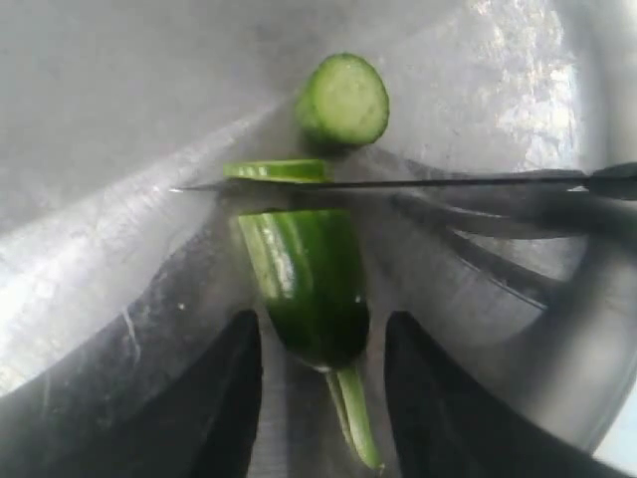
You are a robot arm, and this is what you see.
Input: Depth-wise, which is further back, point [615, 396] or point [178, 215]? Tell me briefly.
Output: Point [615, 396], I'd say.
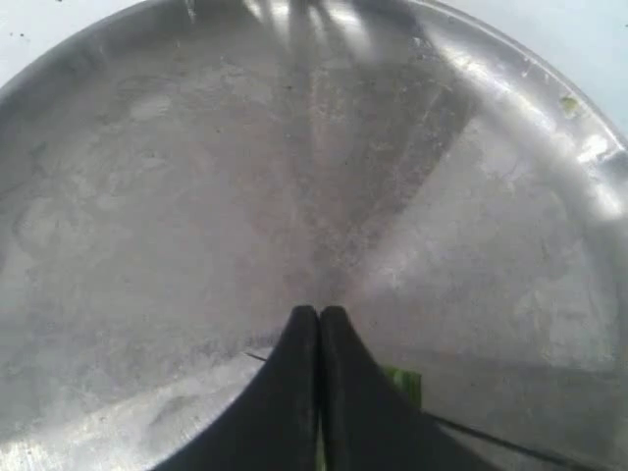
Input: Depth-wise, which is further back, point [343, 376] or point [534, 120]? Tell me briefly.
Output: Point [534, 120], I'd say.
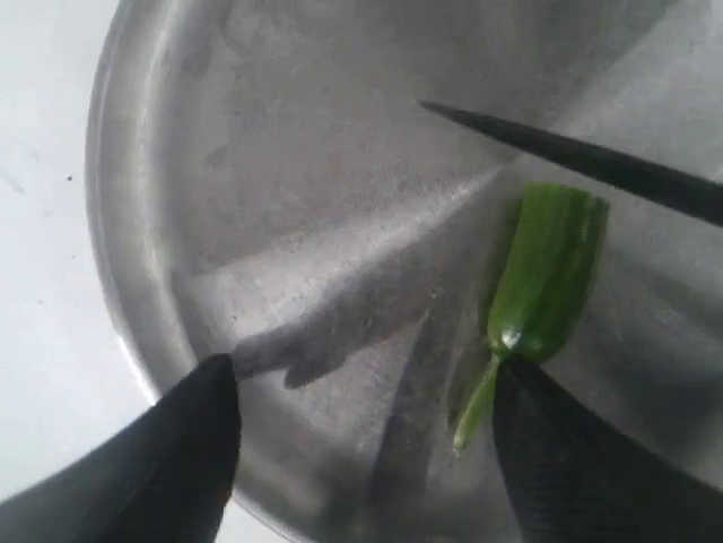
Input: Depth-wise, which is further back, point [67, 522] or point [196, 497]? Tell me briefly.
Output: Point [196, 497], I'd say.
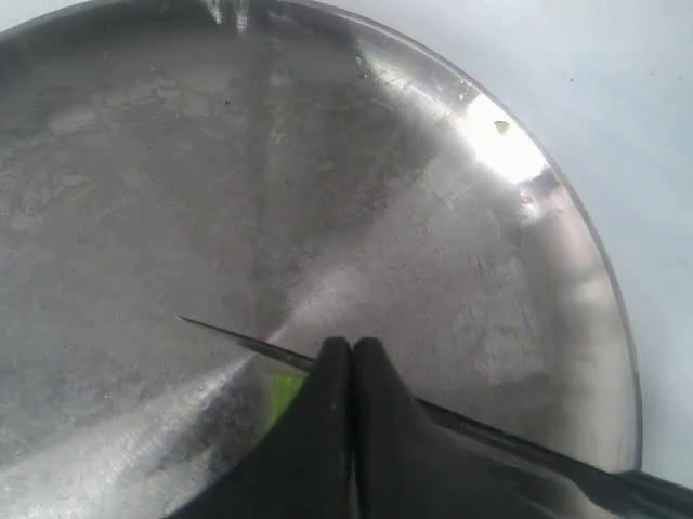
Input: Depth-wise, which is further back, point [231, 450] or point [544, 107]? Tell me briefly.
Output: Point [544, 107], I'd say.
